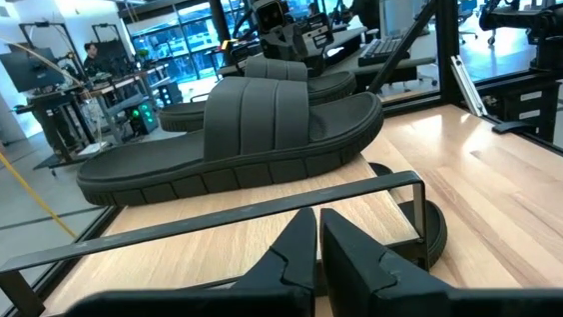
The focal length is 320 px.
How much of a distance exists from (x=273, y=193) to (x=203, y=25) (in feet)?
15.23

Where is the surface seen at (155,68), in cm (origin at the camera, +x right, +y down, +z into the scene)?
(-171.1, -121.9, 440.8)

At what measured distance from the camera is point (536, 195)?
0.37 m

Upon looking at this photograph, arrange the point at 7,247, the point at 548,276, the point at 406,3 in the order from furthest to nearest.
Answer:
the point at 406,3
the point at 7,247
the point at 548,276

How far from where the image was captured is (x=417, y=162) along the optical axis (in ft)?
1.67

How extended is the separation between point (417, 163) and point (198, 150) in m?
0.37

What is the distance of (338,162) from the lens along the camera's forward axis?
233mm

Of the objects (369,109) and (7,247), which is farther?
(7,247)

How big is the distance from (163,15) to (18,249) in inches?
136.09

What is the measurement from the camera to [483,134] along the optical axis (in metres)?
0.55

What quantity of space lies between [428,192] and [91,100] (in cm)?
386.4

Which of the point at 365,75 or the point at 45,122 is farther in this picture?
the point at 45,122

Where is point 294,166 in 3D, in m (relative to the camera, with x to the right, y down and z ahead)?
(0.010, 0.006, 0.229)

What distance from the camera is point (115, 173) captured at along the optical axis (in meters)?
0.26

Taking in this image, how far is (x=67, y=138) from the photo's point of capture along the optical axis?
3483mm

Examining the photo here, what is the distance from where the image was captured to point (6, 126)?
456.8cm

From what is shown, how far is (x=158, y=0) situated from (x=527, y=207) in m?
5.00

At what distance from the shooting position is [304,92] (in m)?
0.25

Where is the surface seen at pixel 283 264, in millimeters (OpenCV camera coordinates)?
(1, 22, 66)

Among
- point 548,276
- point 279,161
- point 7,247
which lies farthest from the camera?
point 7,247

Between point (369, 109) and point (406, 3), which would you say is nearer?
point (369, 109)

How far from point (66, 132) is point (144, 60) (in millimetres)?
1456

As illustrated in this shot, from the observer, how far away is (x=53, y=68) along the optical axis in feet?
10.97
